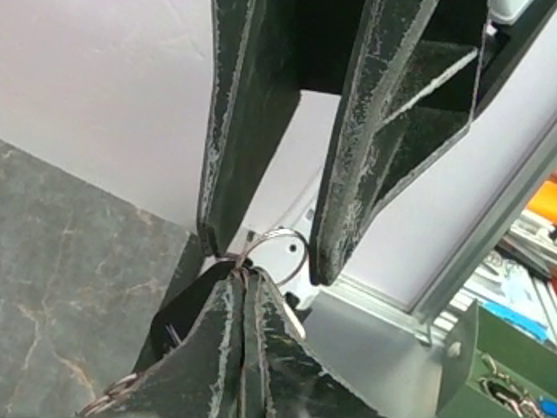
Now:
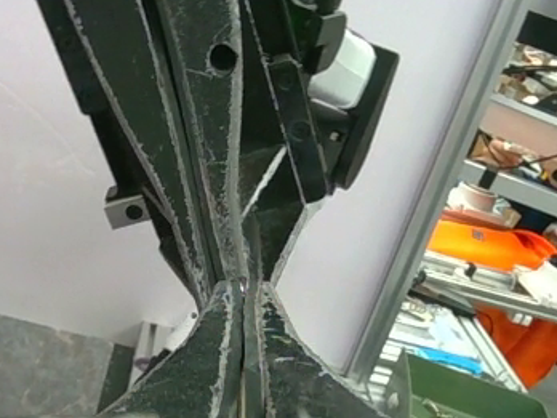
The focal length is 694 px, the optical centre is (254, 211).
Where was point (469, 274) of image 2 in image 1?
[553, 237]
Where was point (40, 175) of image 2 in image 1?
[149, 51]
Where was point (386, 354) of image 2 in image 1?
[456, 302]
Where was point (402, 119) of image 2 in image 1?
[536, 64]
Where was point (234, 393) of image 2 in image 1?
on the gripper
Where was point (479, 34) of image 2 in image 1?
out of view
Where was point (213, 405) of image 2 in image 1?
on the gripper
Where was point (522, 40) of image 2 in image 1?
out of view
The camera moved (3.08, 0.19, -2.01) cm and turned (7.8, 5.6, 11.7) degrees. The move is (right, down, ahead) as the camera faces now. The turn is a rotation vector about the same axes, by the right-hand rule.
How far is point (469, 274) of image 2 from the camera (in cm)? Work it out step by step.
Same point in image 1: (553, 237)
Lens distortion: small
With the camera's turn undone = (553, 237) rotated by (-7.8, -5.6, -11.7) degrees = (487, 276)
Disparity in x = 487 - 469 = 18 px
Pixels from centre = 487 - 254 = 233 px
Depth = (focal length * move right - pixels from centre * move ahead) / disparity = (694 * 3.08 - 233 * (-2.01)) / 18 = (2137.52 - (-468.33)) / 18 = 2605.85 / 18 = 144.8 cm
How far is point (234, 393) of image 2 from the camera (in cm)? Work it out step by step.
Same point in image 1: it moves with the camera, so can't triangulate
Depth: about 8.9 cm
